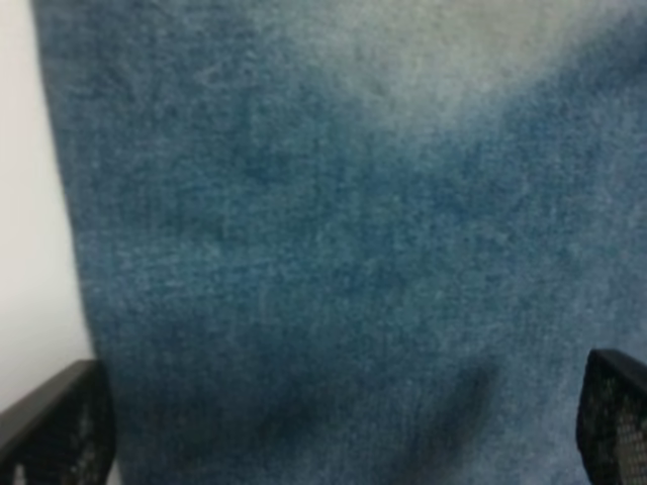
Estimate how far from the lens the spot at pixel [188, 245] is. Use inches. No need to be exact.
5 inches
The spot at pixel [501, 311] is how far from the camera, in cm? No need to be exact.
15 centimeters
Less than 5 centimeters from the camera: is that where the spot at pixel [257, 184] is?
no
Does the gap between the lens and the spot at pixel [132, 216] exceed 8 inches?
no
